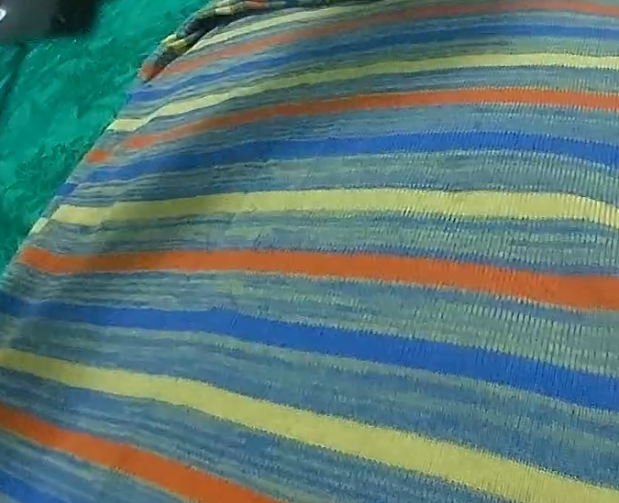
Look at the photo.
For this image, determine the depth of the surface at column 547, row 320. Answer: 13.1 cm
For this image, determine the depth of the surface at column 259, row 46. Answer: 31.4 cm
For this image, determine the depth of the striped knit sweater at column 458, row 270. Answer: 15.2 cm
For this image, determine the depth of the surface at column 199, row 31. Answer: 38.0 cm
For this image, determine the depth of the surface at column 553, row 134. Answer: 17.0 cm
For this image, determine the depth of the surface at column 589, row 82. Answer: 18.0 cm
